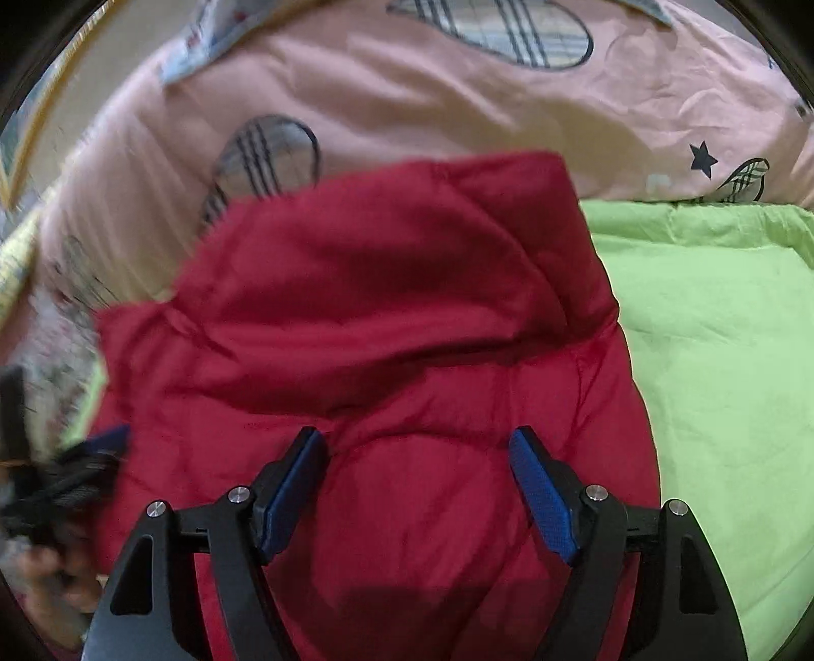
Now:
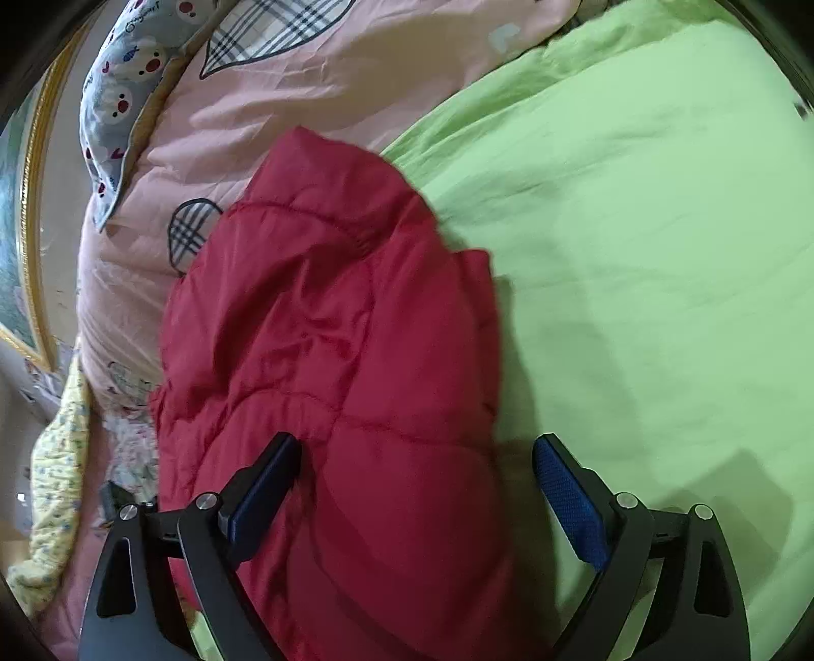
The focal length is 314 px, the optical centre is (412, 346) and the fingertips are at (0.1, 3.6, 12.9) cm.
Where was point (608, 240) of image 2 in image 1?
[687, 403]
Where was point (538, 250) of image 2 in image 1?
[643, 388]
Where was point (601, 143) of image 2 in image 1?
[693, 322]
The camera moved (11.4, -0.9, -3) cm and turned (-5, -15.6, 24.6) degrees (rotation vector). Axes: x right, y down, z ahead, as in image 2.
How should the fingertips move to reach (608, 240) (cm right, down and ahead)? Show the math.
Match in image 1: (687, 403)
Lens distortion: too large to triangulate
Depth by eye: about 11.6 cm
Right of the camera: about 8.9 cm
Down from the camera: about -4.8 cm
Offset = (right, down, depth) - fingertips = (8.9, -4.8, 11.6) - (0.1, 3.6, 12.9) = (8.8, -8.4, -1.3) cm
If I closed now, would that point be between the fingertips? no
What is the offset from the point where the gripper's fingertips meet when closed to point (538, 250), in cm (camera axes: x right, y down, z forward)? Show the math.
Match in image 1: (643, 388)
Lens distortion: too large to triangulate
Depth by eye: about 14.3 cm
Right of the camera: about 6.3 cm
Down from the camera: about -4.8 cm
Offset = (right, down, depth) - fingertips = (6.3, -4.8, 14.3) - (0.1, 3.6, 12.9) = (6.2, -8.4, 1.4) cm
If I closed now, would that point be between the fingertips? no
